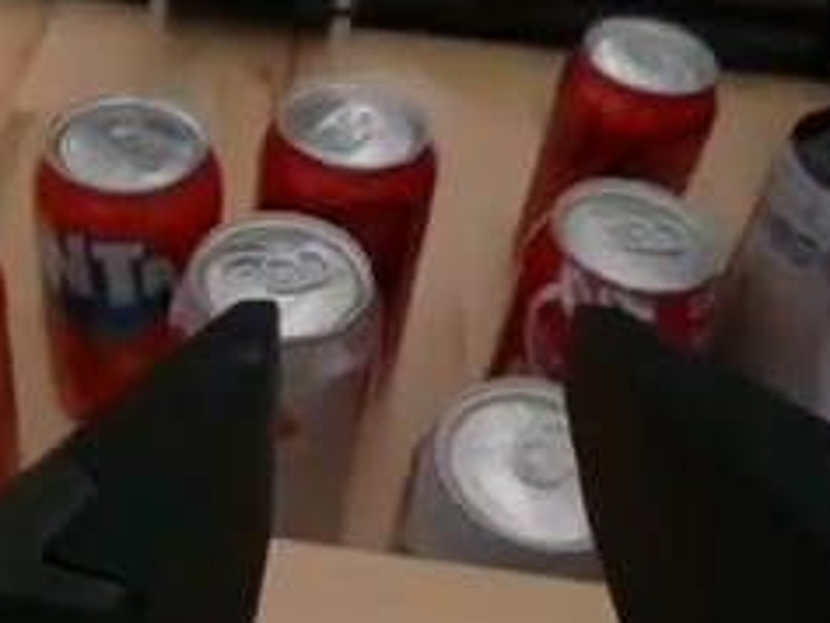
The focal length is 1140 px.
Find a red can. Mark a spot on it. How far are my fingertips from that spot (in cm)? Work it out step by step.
Where the fingertips would meet: at (435, 361), depth ≈ 11.0 cm
Red can: at (621, 253), depth ≈ 35.5 cm
Forward = object depth − fingertip depth = 35.5 − 11.0 = 24.5 cm
Right of the fingertips ≈ 8.1 cm
Down from the fingertips ≈ 0.9 cm
Distance = √(forward² + right² + down²) = √(24.5² + 8.1² + 0.9²) = 25.8 cm
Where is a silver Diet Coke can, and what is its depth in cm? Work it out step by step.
Location: (278, 257)
Edges: (234, 221), (352, 460)
Apparent size = √((352 − 234)² + (460 − 221)²) = 267 px
Physical size ≈ 8.4 cm
Depth = focal length × physical size ÷ apparent size = 1140 × 8.4 ÷ 267 = 35.9 cm
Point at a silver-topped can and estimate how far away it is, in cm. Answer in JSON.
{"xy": [499, 509], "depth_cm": 28.8}
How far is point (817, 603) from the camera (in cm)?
6.4
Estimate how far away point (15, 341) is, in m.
0.47
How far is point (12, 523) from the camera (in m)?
0.06
